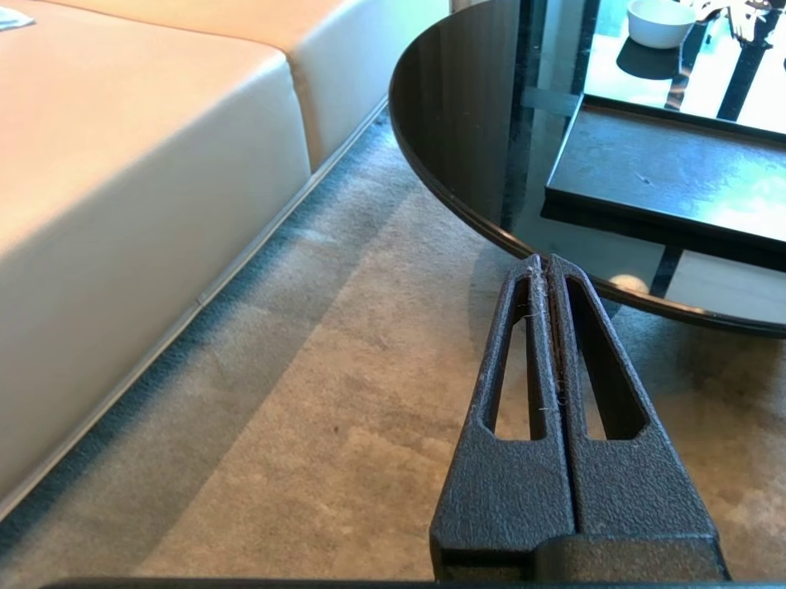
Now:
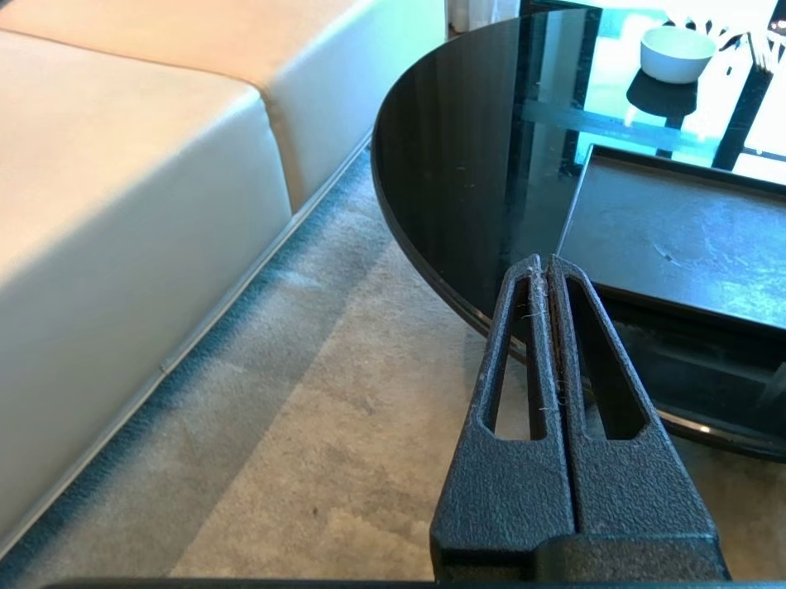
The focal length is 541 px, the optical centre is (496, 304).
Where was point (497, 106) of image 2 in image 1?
[500, 64]
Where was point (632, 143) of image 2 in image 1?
[618, 94]
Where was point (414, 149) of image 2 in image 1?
[428, 97]
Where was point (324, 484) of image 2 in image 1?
[344, 407]
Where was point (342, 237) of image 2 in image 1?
[354, 200]
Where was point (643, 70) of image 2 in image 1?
[631, 38]
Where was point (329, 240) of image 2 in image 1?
[343, 202]
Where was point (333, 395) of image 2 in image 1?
[350, 333]
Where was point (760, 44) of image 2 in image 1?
[738, 16]
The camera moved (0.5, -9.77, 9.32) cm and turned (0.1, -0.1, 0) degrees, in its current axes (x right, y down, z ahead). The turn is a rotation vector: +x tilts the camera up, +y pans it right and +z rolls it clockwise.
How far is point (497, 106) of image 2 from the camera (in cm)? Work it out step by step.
Same point in image 1: (500, 64)
Lens distortion: small
Corrected for the turn = (500, 64) rotated by (-0.1, 0.1, 0) degrees = (501, 65)
Parallax in y = 65 - 106 = -41 px
Pixels from centre = 65 - 304 = -239 px
Depth = (focal length * move down - pixels from centre * move ahead) / parallax = (541 * (-9.77) - (-239) * 9.32) / (-41) = (-5285.57 - (-2227.48)) / (-41) = -3058.09 / (-41) = 74.6 cm
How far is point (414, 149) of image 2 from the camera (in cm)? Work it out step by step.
Same point in image 1: (428, 97)
Lens distortion: small
Corrected for the turn = (428, 97) rotated by (-0.1, 0.1, 0) degrees = (429, 98)
Parallax in y = 98 - 149 = -51 px
Pixels from centre = 98 - 304 = -206 px
Depth = (focal length * move down - pixels from centre * move ahead) / parallax = (541 * (-9.77) - (-206) * 9.32) / (-51) = (-5285.57 - (-1919.92)) / (-51) = -3365.65 / (-51) = 66.0 cm
